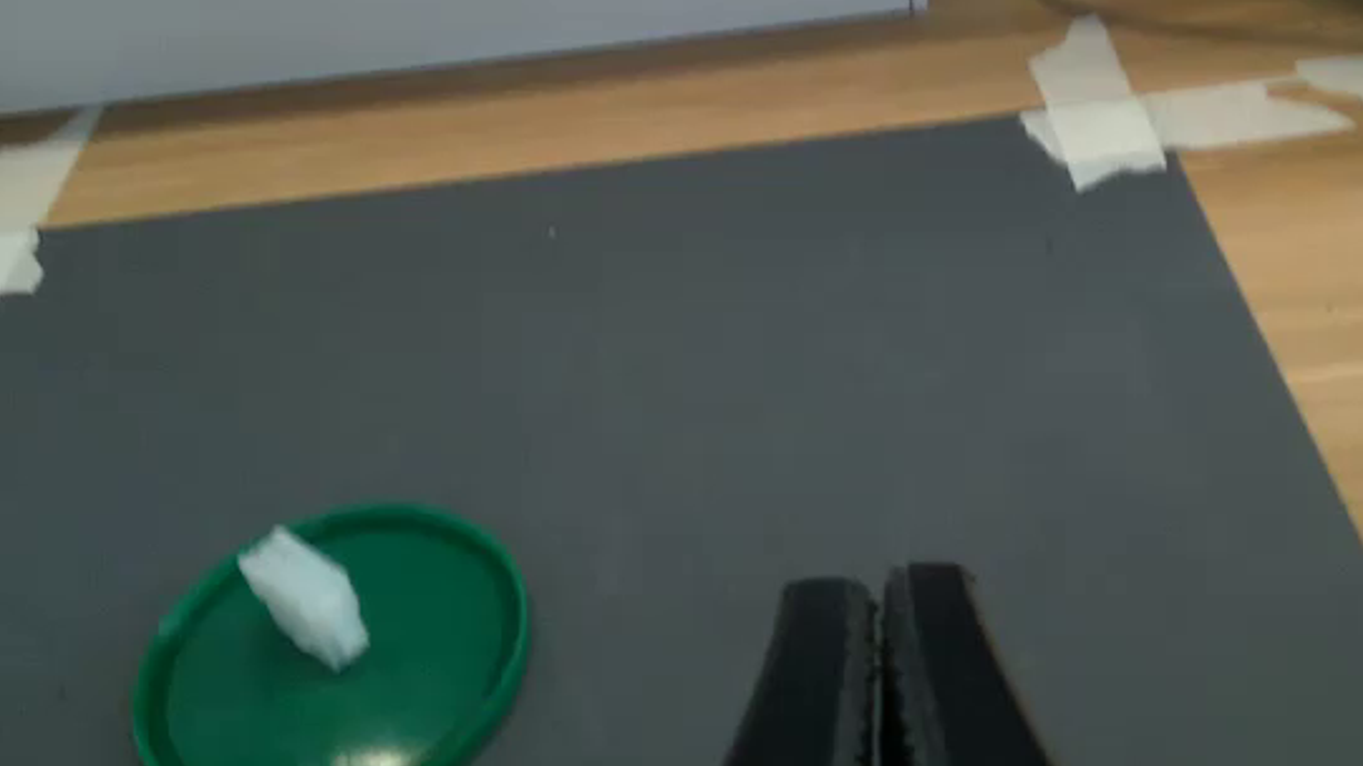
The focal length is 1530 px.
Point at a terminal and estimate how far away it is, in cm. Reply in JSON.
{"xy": [306, 593], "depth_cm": 34.8}
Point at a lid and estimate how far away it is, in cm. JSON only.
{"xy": [401, 701], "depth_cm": 34.3}
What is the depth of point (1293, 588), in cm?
35.7
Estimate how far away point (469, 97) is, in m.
0.550
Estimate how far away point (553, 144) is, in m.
0.524
